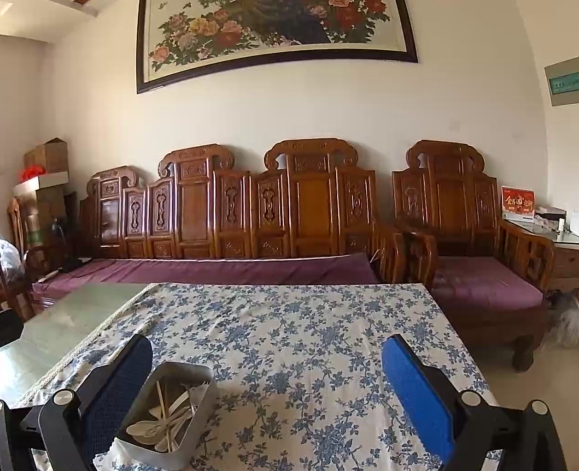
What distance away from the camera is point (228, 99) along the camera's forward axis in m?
1.564

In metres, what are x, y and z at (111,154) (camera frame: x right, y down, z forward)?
(-1.285, -0.626, 1.726)

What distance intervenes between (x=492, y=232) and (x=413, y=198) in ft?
1.830

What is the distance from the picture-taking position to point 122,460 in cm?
28.2

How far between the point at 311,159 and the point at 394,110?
0.584 meters

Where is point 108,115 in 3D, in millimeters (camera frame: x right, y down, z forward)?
(-1308, -930, 1655)

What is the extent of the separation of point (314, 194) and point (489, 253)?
1.116 metres

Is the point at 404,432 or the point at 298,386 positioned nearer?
the point at 404,432

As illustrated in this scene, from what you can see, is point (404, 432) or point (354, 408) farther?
point (354, 408)

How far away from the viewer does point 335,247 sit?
60.54 inches

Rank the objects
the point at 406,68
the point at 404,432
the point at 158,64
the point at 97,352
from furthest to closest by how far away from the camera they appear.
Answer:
the point at 158,64, the point at 406,68, the point at 97,352, the point at 404,432

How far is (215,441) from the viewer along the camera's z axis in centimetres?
35.2

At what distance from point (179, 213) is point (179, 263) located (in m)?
0.323

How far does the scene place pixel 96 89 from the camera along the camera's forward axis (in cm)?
161.0

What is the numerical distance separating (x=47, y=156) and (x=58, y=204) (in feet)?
1.360

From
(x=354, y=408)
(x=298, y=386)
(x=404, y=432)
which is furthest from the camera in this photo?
(x=298, y=386)

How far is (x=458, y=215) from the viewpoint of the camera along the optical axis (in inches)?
56.22

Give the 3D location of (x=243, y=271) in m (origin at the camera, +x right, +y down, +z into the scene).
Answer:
(-0.225, 0.178, 1.373)

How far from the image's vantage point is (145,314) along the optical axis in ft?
2.507

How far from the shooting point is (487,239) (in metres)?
1.388

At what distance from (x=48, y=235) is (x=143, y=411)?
1892 millimetres

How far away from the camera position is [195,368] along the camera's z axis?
473mm

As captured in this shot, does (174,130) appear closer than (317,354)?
No
